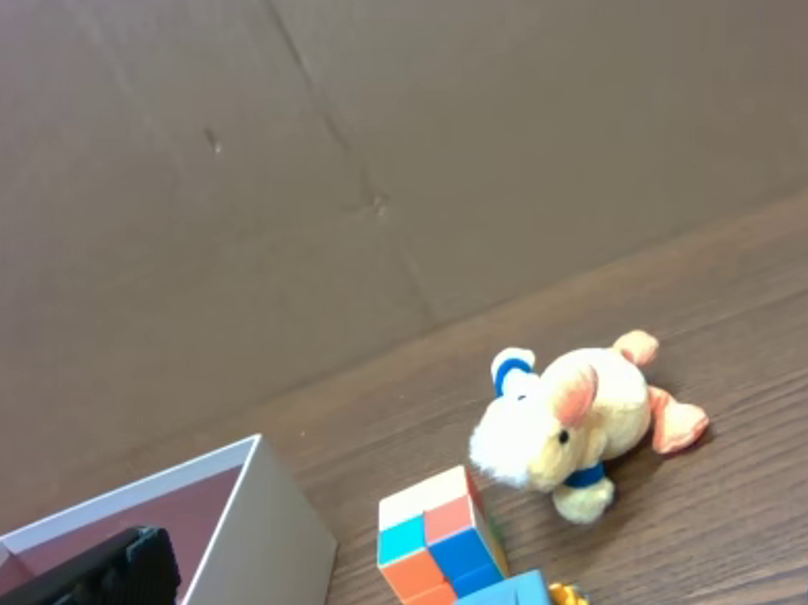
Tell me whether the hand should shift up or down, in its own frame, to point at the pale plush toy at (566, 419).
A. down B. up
A
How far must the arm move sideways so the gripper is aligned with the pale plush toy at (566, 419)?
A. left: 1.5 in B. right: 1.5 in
B
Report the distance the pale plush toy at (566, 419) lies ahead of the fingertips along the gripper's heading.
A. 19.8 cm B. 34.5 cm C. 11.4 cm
A
